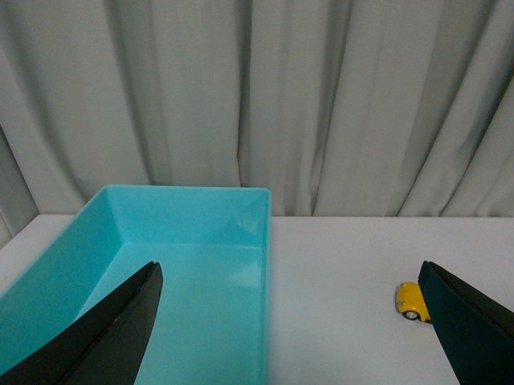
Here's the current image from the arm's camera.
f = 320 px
quick check: the rectangular turquoise plastic bin at column 185, row 241 left or right of the tool tip
Tell me briefly.
Answer:
Left!
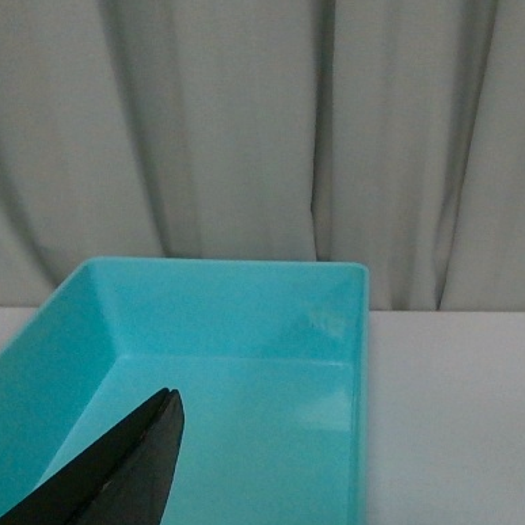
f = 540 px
quick check: the turquoise plastic bin at column 250, row 461 left or right of the tool tip
Tell me briefly.
Answer:
Left!
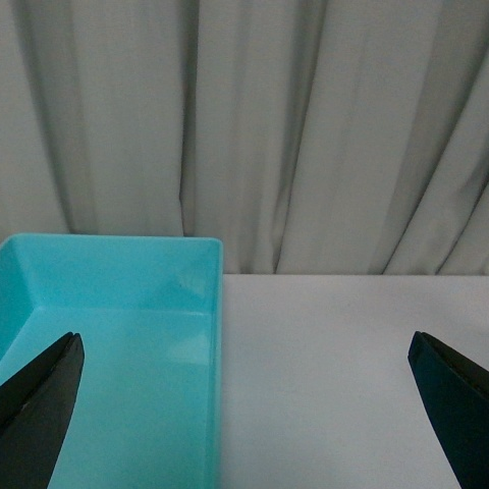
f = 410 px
quick check: the turquoise rectangular plastic bin at column 112, row 306 left or right of the tool tip
Tell me briefly.
Answer:
Left!
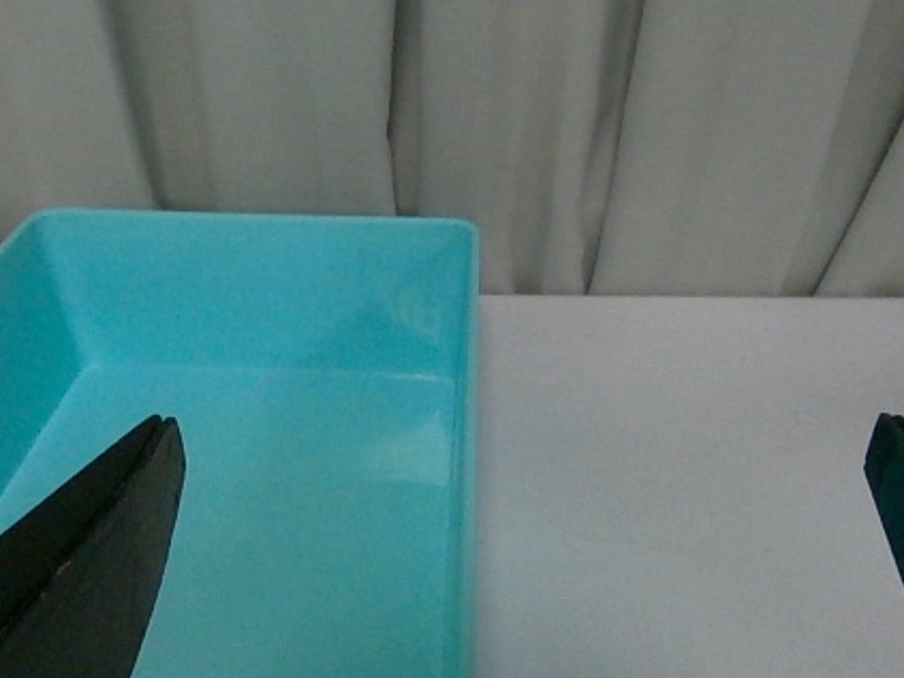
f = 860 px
quick check: the turquoise bin at column 73, row 360 left or right of the tool tip
Tell me briefly.
Answer:
Left!
